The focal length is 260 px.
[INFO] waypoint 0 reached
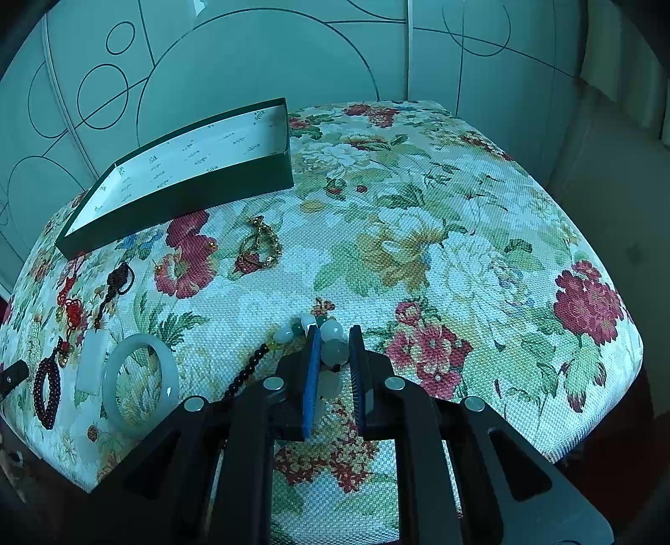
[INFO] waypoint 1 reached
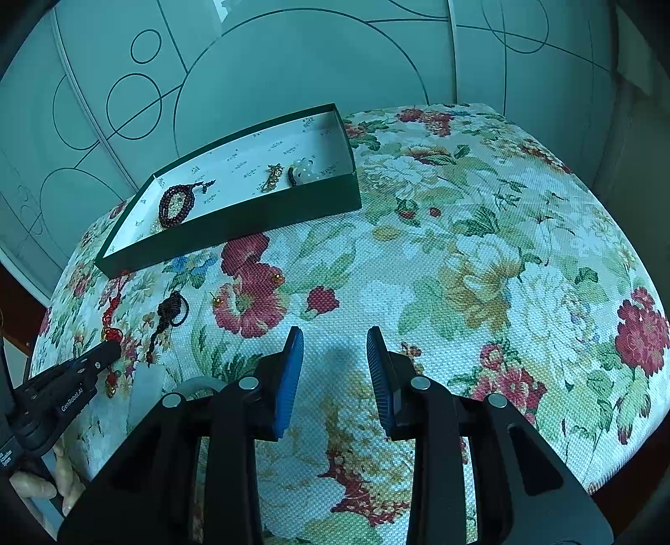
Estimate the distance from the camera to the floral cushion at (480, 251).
About 0.161 meters.
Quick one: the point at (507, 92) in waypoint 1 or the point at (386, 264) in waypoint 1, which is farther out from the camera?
The point at (507, 92) in waypoint 1.
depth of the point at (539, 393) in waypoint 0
About 0.099 meters.
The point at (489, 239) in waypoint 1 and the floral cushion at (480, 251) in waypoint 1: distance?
About 0.015 meters.
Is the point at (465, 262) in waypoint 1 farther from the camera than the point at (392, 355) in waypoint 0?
Yes.
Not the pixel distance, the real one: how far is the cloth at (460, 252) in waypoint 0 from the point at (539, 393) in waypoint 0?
About 0.108 meters.
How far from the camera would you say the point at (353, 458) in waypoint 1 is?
About 0.103 meters.
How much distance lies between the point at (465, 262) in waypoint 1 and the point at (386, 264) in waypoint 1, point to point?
About 0.055 meters.
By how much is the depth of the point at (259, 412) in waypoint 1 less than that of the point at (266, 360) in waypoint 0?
0.060 meters.
